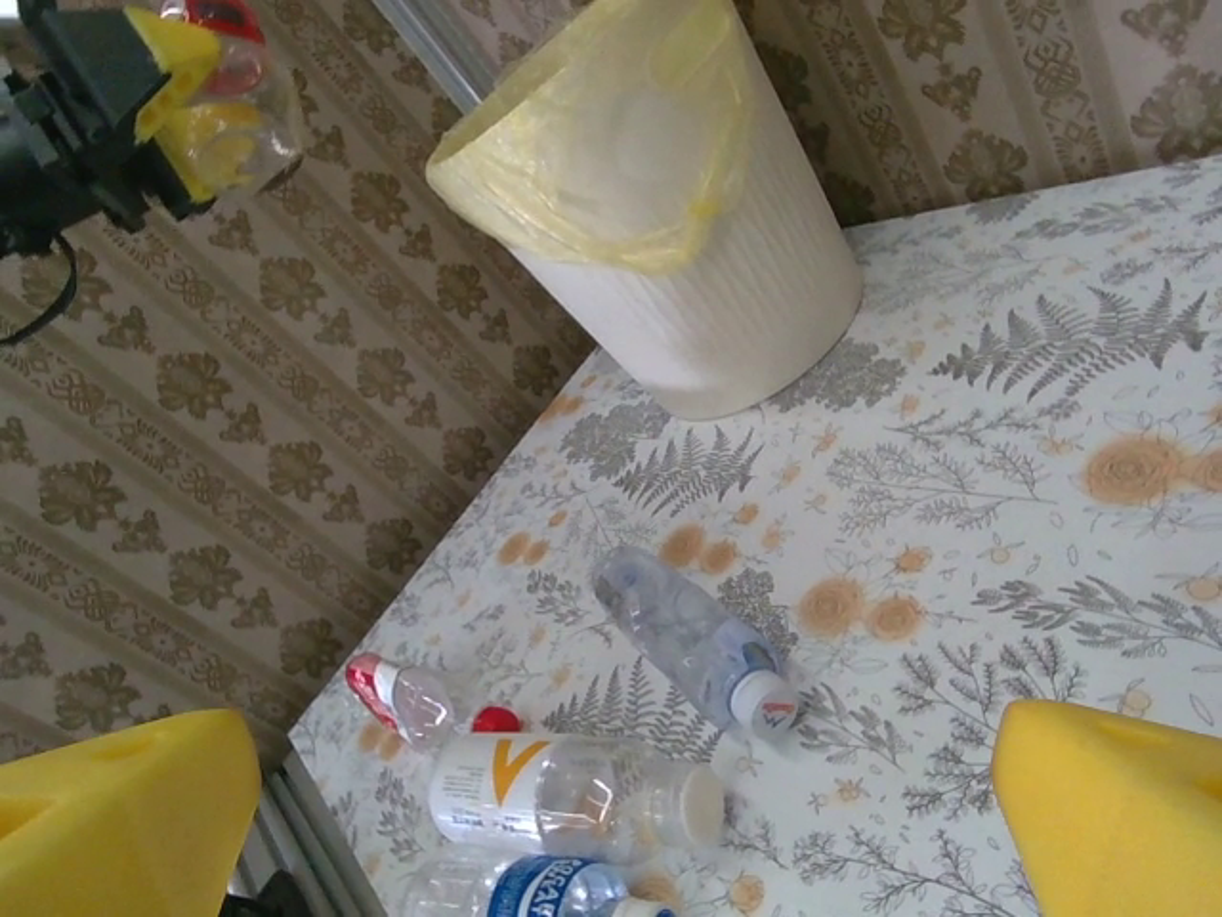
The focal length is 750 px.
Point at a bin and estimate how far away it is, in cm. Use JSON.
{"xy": [726, 287], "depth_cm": 55.0}
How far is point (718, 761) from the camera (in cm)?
41.9
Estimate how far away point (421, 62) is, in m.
0.850
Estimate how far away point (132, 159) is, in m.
0.422
